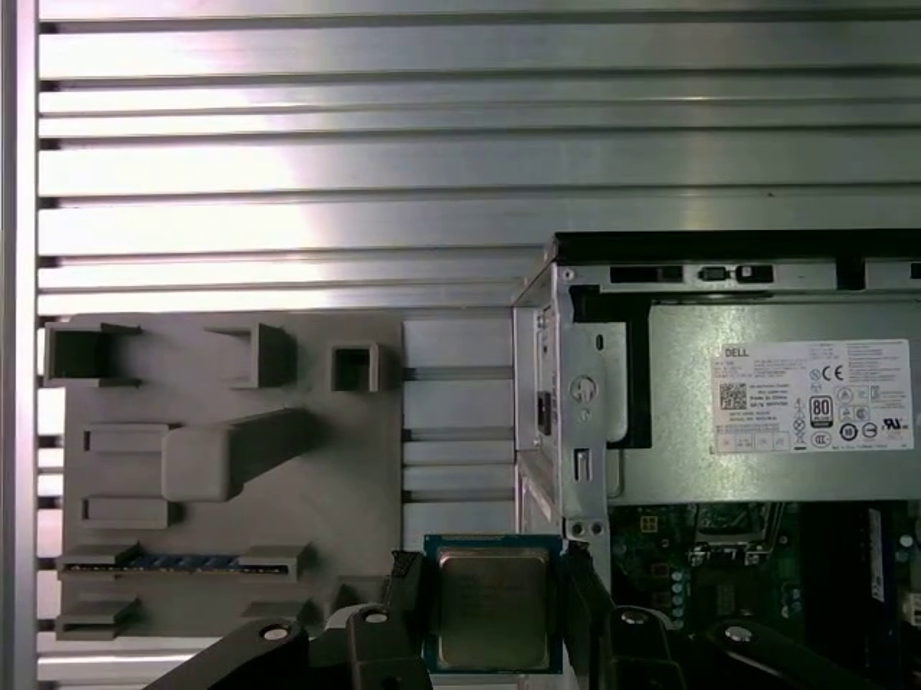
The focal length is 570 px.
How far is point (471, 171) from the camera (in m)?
0.38
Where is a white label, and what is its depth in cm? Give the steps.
Pixel: (816, 396)
Opposite edges: (713, 398), (910, 394)
Apparent size = sqrt((910 - 713)^2 + (398 - 394)^2) = 197 px
Physical size ≈ 7.7 cm
Depth = focal length * physical size / apparent size = 570 * 7.7 / 197 = 22.3 cm
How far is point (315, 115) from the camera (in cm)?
38.0
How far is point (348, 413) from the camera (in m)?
0.37
